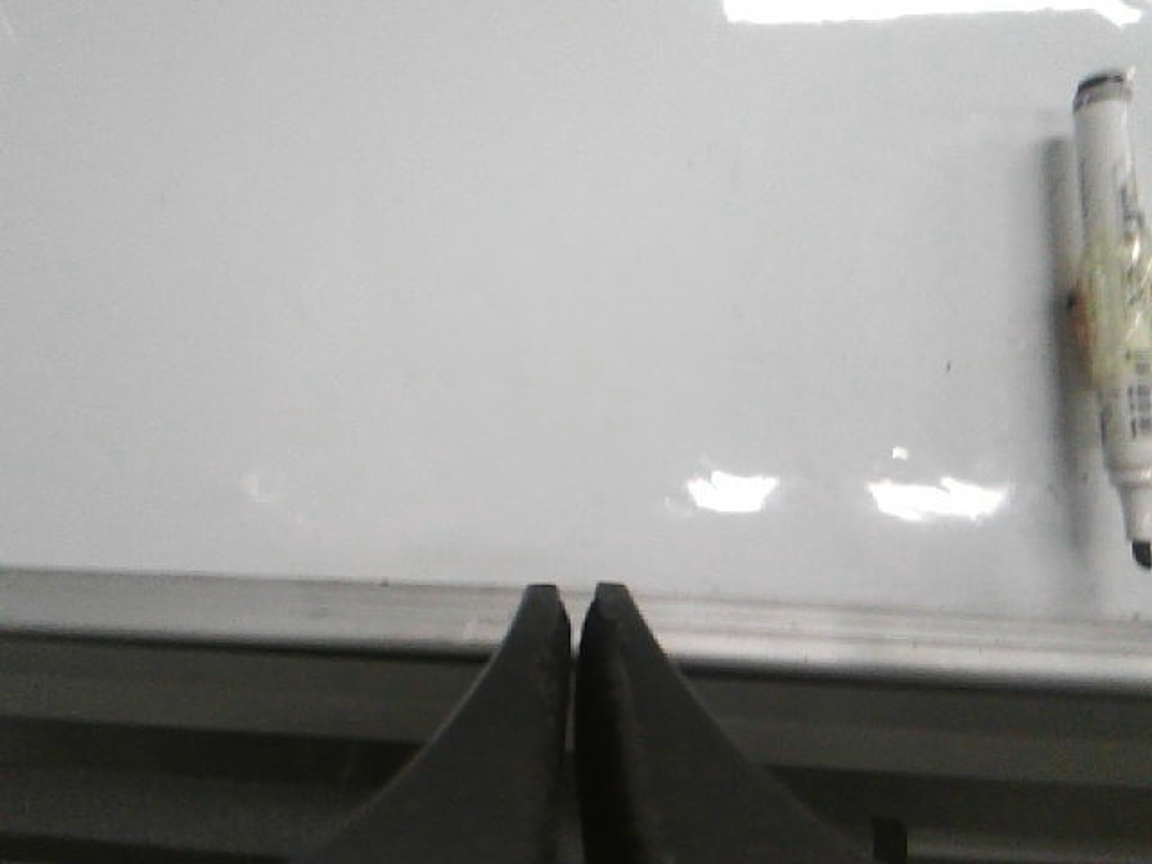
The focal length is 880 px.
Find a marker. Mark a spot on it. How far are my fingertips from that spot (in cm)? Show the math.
Where the fingertips would meet: pixel (574, 648), depth ≈ 11.6 cm
Marker: pixel (1113, 292), depth ≈ 25.2 cm
Forward = object depth − fingertip depth = 25.2 − 11.6 = 13.6 cm
Right of the fingertips ≈ 15.1 cm
Down from the fingertips ≈ -6.2 cm
Total distance = √(forward² + right² + down²) = √(13.6² + 15.1² + (-6.2)²) = 21.2 cm
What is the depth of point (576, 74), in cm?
29.7
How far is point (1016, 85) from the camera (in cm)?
28.3
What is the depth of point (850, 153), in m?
0.28
